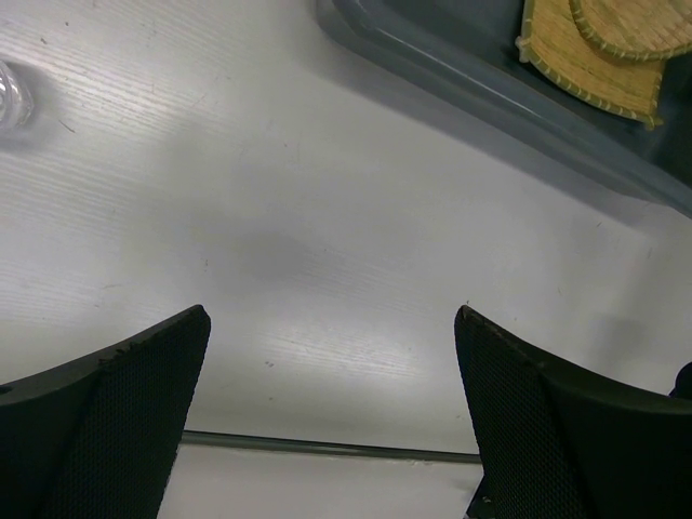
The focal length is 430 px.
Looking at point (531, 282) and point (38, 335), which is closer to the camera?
point (38, 335)

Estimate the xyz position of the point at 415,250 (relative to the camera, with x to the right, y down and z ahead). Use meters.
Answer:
(0.073, -0.014, 0.447)

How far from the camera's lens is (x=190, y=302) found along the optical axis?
0.380m

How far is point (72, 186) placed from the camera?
0.323 meters

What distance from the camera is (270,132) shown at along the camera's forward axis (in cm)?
36.3

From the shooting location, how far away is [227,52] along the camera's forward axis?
335 millimetres

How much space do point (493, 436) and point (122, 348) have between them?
96mm

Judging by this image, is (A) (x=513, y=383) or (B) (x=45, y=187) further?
(B) (x=45, y=187)

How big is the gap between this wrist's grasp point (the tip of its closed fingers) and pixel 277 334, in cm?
28.1

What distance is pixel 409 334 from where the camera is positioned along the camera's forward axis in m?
0.475

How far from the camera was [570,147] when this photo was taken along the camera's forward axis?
0.313 m

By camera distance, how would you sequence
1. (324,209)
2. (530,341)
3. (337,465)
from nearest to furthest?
(324,209) < (337,465) < (530,341)

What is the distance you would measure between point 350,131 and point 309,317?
0.183 m

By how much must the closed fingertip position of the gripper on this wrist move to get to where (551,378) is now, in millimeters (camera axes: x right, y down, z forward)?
(46, 6, -67)

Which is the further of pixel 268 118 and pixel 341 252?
pixel 341 252

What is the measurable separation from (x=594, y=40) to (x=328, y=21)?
0.917 ft

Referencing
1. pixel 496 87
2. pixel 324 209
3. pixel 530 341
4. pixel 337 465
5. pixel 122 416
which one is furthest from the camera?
pixel 530 341

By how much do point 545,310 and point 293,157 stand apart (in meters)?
0.377

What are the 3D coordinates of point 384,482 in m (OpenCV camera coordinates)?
(0.047, 0.269, 0.518)

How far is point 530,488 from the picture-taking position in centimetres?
8.6

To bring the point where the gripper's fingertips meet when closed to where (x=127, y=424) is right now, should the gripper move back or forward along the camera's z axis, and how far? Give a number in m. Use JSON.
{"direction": "back", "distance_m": 0.056}

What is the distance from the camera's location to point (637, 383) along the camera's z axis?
25.84 inches

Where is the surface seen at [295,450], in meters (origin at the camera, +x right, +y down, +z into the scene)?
(-0.055, 0.204, 0.461)

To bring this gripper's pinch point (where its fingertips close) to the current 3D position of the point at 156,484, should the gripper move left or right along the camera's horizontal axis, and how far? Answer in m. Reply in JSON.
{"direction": "left", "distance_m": 0.043}

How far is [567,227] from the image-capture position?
1.688ft

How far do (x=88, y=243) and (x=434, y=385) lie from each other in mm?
391

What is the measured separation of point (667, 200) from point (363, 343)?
306mm
